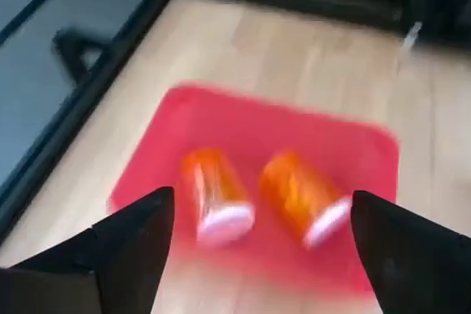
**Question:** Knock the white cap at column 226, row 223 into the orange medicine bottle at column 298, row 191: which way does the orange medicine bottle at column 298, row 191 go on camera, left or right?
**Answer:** right

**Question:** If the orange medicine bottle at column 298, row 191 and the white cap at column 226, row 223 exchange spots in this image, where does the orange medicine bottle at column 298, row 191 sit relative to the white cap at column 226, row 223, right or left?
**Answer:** left

